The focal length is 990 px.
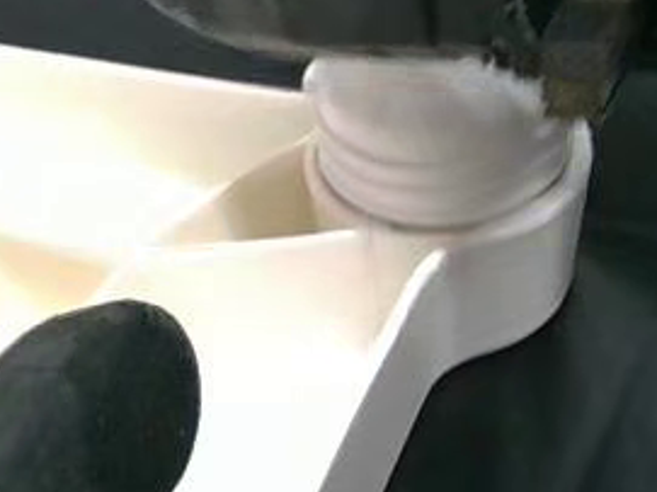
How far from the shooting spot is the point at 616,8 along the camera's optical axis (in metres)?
0.120

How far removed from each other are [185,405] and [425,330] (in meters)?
0.095

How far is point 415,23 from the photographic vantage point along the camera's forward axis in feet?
0.407

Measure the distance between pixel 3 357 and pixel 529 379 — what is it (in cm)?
13.6

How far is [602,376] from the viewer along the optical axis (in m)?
0.197

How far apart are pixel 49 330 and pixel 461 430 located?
0.120 m

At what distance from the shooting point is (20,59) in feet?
0.756

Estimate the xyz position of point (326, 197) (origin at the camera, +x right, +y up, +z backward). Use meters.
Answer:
(0.000, 0.010, -0.197)

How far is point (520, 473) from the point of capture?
0.182 m

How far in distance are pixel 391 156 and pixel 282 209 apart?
41 mm

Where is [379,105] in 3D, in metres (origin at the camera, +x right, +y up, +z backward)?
(0.009, 0.025, -0.172)

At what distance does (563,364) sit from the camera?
0.656ft

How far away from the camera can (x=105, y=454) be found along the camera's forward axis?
7.5cm

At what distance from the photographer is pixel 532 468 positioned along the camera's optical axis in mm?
182

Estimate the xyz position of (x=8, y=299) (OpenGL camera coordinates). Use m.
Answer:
(-0.069, -0.012, -0.216)

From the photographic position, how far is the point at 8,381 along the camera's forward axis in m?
0.077

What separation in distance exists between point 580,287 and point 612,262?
0.011 m
